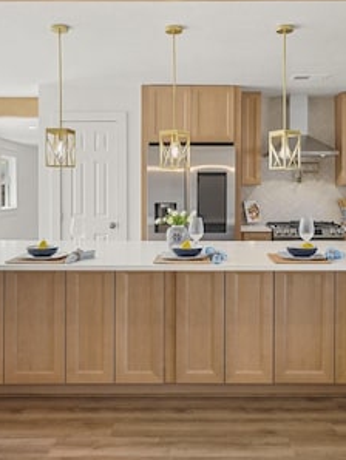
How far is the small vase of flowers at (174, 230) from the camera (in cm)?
337.1
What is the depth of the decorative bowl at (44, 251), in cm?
311.1
